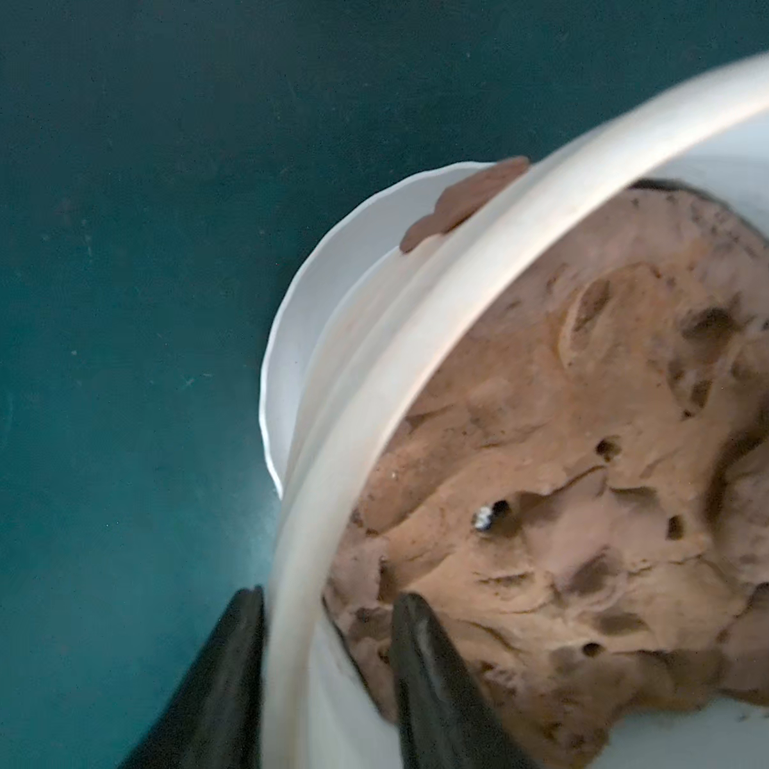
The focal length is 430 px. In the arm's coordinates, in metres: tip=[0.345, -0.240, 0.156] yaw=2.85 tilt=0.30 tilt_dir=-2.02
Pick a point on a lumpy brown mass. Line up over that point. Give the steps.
Lumpy brown mass: pixel (626, 407)
Where the gripper would land: (320, 425)
Offset right in the image ≈ 0.076 m
Offset up in the image ≈ 0.039 m
Image right, in the arm's axes = (cos(yaw), sin(yaw)) = (cos(2.85), sin(2.85)) = (-0.958, 0.287)
Image up, in the arm's axes = (-sin(yaw), cos(yaw)) = (-0.287, -0.958)
Move = offset right · image right + offset up · image up = 0.076 · (-0.958, 0.287) + 0.039 · (-0.287, -0.958) = (-0.084, -0.016) m
New position = tip + move = (0.345, -0.240) + (-0.084, -0.016) = (0.261, -0.256) m
Distance to move = √((-0.084)² + (-0.016)²) = 0.086 m
Lined up before the move (within 0.02 m)? 0.086 ≥ 0.02, so no
